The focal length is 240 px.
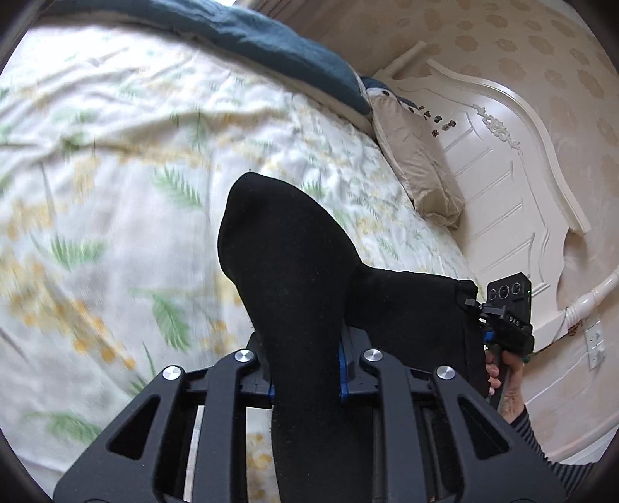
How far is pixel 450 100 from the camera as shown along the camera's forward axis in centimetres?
77.9

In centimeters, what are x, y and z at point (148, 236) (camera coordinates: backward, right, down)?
(-12.3, -9.9, -0.9)

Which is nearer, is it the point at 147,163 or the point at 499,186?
the point at 147,163

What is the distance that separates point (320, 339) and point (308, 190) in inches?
8.49

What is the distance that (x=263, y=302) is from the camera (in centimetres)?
8.8

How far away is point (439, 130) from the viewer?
32.66 inches

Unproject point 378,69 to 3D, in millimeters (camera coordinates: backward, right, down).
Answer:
(-1081, 413, -1089)

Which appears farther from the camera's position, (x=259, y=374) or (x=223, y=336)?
(x=223, y=336)

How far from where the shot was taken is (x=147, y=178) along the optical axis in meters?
0.138

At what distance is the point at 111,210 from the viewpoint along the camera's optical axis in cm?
10.9

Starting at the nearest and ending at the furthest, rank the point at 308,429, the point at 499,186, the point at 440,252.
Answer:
1. the point at 308,429
2. the point at 440,252
3. the point at 499,186

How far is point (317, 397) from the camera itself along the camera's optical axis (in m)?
0.072

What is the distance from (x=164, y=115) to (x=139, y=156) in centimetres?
6.3

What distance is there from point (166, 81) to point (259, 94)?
0.601 feet

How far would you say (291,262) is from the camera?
0.299 feet

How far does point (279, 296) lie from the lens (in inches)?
3.43

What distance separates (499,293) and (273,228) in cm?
35.4

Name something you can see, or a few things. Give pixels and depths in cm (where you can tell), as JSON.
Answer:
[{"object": "dark teal blanket", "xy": [270, 35]}, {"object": "white headboard", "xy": [503, 174], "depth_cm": 62.1}, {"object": "beige pillow", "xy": [418, 162], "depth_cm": 58.4}, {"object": "black pants", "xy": [294, 270], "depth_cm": 9.0}, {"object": "floral sheet", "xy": [116, 174], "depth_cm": 11.9}]
